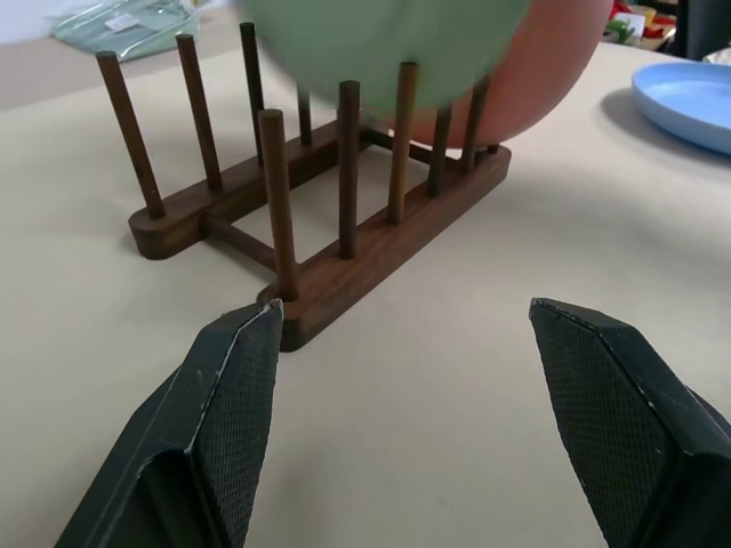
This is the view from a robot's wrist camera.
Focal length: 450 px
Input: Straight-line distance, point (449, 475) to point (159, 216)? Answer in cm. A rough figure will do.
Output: roughly 18 centimeters
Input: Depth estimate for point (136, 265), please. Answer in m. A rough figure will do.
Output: roughly 0.23 meters
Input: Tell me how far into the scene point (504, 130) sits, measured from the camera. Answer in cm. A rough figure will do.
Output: roughly 27 centimeters
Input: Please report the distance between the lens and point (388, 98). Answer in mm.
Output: roughly 208 millimeters
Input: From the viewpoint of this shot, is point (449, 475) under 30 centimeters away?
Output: yep
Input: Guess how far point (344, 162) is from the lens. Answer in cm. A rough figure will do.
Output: roughly 18 centimeters
